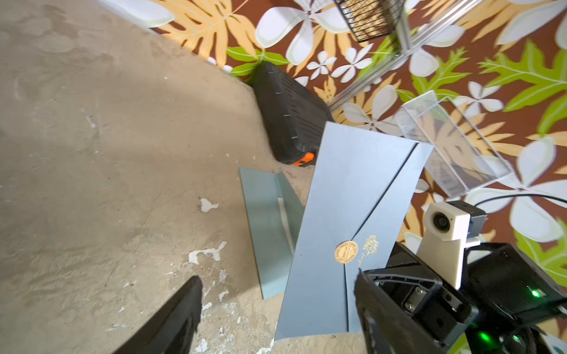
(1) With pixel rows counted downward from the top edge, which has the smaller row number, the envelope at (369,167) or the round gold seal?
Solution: the envelope
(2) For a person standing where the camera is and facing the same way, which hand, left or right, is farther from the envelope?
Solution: left
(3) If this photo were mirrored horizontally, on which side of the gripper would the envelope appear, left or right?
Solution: left
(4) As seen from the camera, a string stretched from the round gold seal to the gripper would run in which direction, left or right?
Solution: left
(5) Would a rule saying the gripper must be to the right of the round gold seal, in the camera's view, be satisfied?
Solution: no
